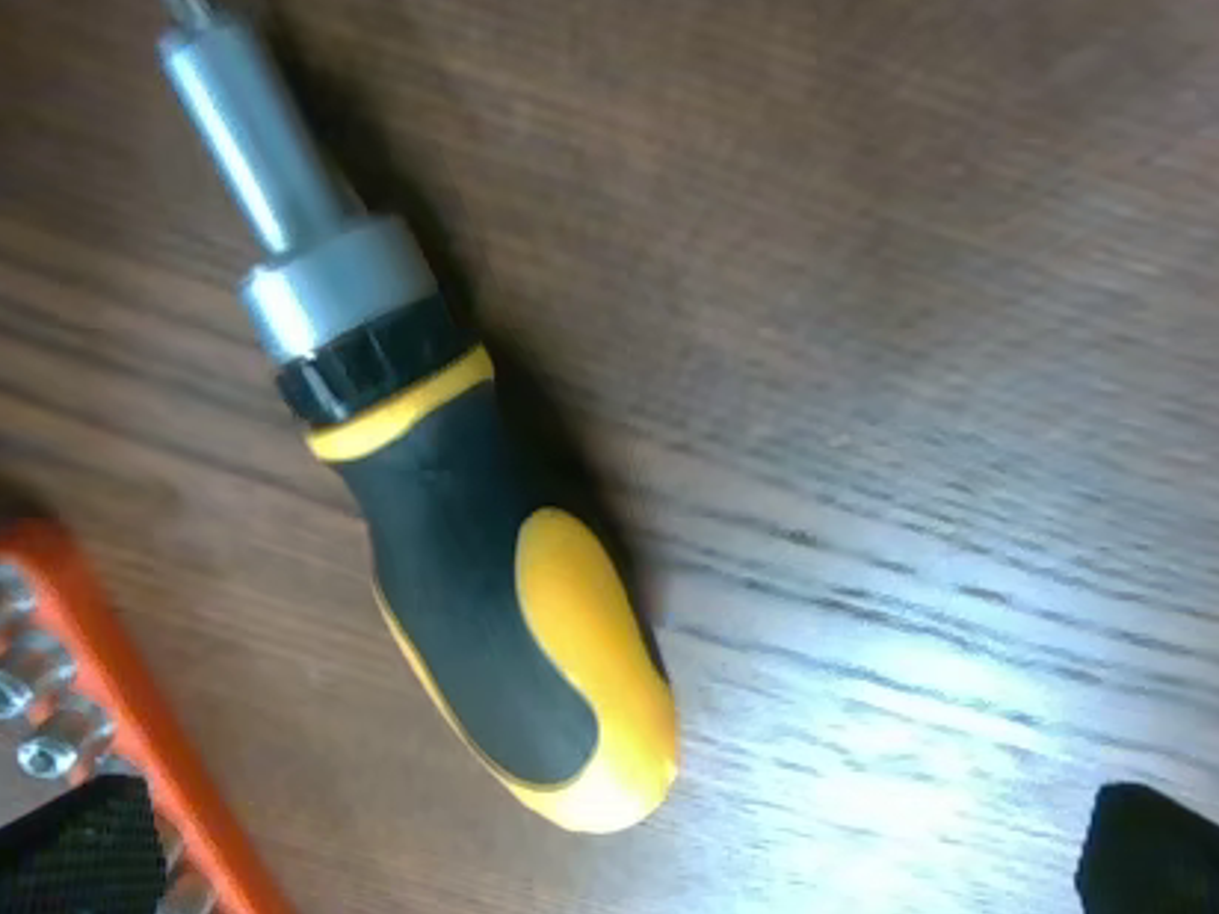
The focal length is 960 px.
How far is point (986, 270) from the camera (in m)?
0.121
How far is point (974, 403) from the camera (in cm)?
12.9
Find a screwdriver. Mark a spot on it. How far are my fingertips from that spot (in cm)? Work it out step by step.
Where the fingertips would meet: at (616, 831), depth ≈ 9.5 cm
Screwdriver: at (466, 584), depth ≈ 11.5 cm
Ahead = object depth − fingertip depth = 11.5 − 9.5 = 2.0 cm
Right of the fingertips ≈ -1.8 cm
Down from the fingertips ≈ -2.2 cm
Straight-line distance = √(ahead² + right² + down²) = √(2.0² + (-1.8)² + (-2.2)²) = 3.5 cm
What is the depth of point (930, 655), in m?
0.146
